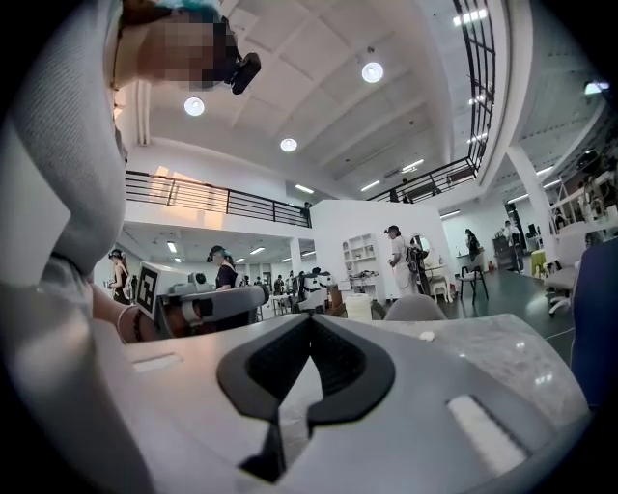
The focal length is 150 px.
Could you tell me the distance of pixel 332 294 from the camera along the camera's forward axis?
3771 millimetres

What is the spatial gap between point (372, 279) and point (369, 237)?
3.505 ft

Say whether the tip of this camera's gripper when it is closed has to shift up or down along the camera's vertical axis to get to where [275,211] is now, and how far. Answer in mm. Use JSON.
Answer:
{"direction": "up", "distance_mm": 1093}

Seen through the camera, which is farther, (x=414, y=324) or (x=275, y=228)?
(x=275, y=228)

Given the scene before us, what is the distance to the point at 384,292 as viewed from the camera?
10.511 ft

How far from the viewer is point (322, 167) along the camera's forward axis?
21.691 feet

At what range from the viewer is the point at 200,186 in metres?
3.150

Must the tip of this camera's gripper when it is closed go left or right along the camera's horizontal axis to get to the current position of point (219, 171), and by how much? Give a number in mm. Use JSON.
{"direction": "left", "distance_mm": 2737}

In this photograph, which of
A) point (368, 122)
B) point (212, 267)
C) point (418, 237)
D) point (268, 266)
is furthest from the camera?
point (268, 266)

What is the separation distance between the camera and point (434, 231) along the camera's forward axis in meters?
2.625

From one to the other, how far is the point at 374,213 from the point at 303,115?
402.4 cm

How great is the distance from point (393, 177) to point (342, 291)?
6.737m

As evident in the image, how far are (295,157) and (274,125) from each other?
1.684 metres

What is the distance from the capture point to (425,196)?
4.449 meters

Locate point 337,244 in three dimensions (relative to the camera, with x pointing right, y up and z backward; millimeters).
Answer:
(741, -36, -4358)

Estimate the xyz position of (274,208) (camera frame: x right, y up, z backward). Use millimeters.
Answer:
(-1242, 1126, -4610)

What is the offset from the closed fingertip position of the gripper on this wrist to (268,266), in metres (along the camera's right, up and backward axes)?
(-2.434, -1.249, -7.769)

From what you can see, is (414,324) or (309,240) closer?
(414,324)

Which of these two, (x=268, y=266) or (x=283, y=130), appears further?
(x=268, y=266)

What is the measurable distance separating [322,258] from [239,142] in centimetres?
483.1

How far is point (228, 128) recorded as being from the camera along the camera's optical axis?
3780mm

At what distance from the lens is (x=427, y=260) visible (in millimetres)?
2582

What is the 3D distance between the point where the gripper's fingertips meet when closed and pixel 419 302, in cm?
88.7

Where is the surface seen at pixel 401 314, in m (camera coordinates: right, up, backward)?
(0.512, -0.411, -0.726)

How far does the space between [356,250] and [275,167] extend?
411.9 cm

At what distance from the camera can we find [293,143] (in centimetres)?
389.0

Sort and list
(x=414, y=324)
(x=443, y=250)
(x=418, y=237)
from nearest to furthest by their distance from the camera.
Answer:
(x=414, y=324)
(x=443, y=250)
(x=418, y=237)
